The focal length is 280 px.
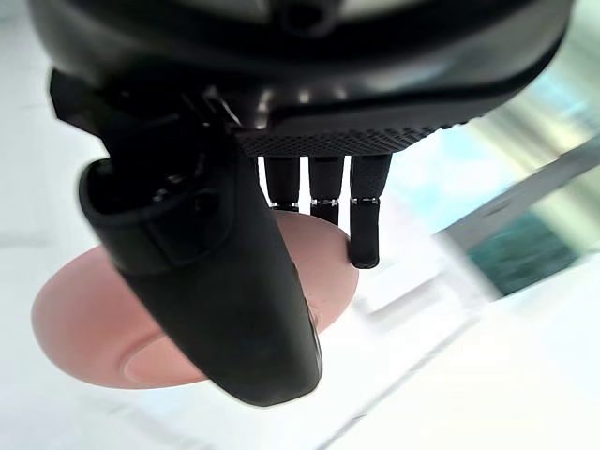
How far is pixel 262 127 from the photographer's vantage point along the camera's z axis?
57 millimetres

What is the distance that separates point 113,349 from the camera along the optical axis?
0.483 feet

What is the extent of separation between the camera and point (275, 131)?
6.1cm

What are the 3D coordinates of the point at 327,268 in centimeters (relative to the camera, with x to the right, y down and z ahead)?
(1.1, 1.9, 13.9)

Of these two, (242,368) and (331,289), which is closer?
(242,368)

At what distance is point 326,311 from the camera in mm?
160

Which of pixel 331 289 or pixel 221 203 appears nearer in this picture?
pixel 221 203

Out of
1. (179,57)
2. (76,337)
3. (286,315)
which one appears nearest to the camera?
(179,57)

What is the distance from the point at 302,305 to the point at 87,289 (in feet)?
0.376

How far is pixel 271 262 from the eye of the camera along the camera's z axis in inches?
2.51

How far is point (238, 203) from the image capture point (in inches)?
2.10

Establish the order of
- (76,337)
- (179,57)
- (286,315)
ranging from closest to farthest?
(179,57), (286,315), (76,337)

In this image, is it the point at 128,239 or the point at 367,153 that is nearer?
the point at 128,239

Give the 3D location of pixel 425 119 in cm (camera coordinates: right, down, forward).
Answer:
(2.6, -2.4, 6.0)

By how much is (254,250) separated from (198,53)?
35mm

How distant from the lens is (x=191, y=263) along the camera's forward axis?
2.05 inches

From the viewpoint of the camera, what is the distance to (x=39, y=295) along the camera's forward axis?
0.451 ft

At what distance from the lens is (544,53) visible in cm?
5.3

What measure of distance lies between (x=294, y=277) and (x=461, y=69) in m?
0.058

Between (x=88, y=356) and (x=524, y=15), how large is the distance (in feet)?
0.681

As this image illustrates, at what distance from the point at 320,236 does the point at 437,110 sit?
0.274 feet

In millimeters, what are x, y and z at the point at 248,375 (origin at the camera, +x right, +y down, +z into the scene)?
(-15, 39, 76)
